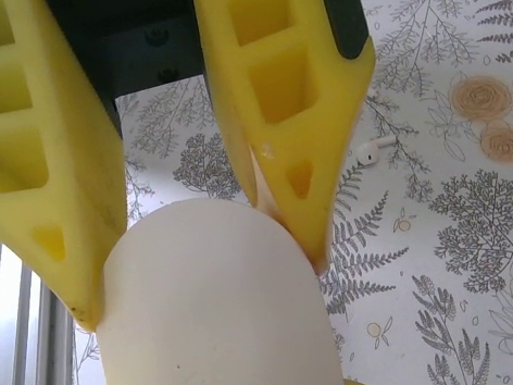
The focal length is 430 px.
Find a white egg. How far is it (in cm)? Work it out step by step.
Pixel: (222, 368)
Edges: (108, 382), (332, 335)
Apparent size = sqrt((332 - 108)**2 + (382 - 335)**2) = 229 px
Real size ~ 4.0 cm
Distance from the camera = focal length * real size / apparent size = 430 * 4.0 / 229 = 7.5 cm
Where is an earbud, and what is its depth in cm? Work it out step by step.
Pixel: (367, 151)
Edges: (357, 159), (397, 139)
Apparent size = sqrt((397 - 357)**2 + (159 - 139)**2) = 45 px
Real size ~ 3.2 cm
Distance from the camera = focal length * real size / apparent size = 430 * 3.2 / 45 = 30.6 cm
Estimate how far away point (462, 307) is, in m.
0.25
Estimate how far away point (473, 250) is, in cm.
26.5
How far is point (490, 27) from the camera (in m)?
0.33
